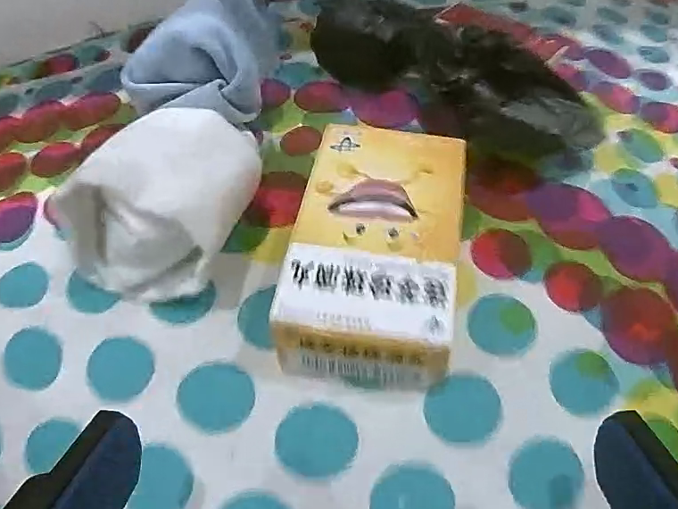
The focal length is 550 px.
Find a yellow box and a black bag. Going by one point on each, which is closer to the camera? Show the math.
Yellow box: at (375, 250), depth ≈ 15.9 cm
Black bag: at (450, 70), depth ≈ 20.5 cm
Depths: 15.9 < 20.5
Closer to the camera: yellow box
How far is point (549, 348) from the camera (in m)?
0.17
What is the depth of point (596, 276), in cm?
19.3
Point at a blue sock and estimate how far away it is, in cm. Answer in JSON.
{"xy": [205, 59], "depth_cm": 18.9}
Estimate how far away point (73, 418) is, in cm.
15.2
